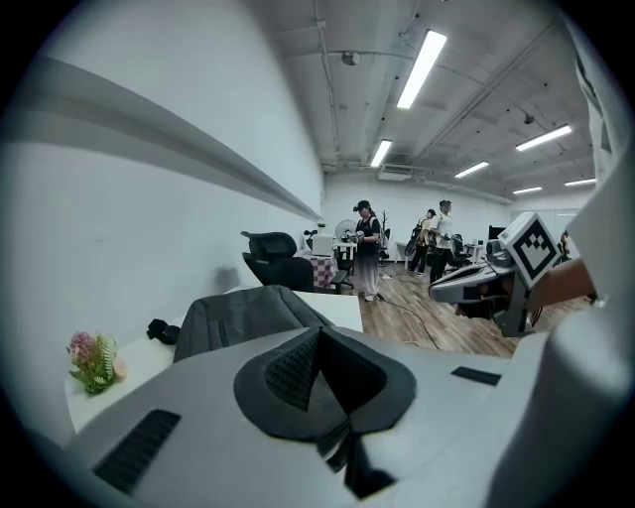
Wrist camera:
shallower of the surface at (283, 136) and the surface at (256, 173) ... the surface at (256, 173)
the backpack seen at (233, 318) z distance from camera ... 1.1 feet
the surface at (332, 186) camera distance ... 15.3 feet
the surface at (257, 190) vs the surface at (284, 194) farther ... the surface at (284, 194)
estimated depth of the surface at (309, 213) ... 11.0 feet
camera-to-surface at (395, 316) distance ... 5.7 feet
distance between the backpack seen at (233, 318) and the surface at (332, 186) ... 16.5 feet
